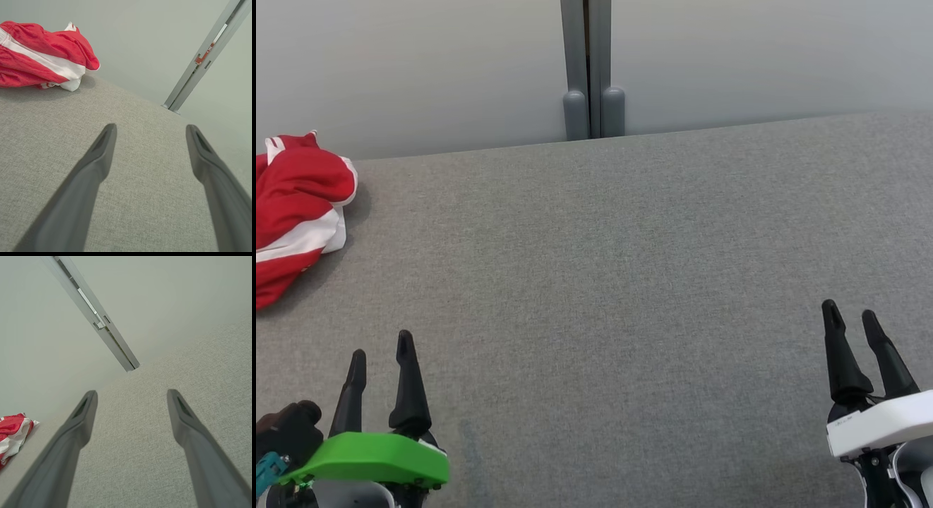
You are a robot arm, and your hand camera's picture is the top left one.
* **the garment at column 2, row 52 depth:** 23.3 centimeters.
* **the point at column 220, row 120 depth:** 77.5 centimeters.
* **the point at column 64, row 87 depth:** 32.7 centimeters.
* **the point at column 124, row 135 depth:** 30.4 centimeters.
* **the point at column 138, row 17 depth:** 59.5 centimeters.
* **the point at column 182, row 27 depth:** 58.4 centimeters.
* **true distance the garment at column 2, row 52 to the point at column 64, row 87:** 10.8 centimeters.
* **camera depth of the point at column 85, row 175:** 7.1 centimeters.
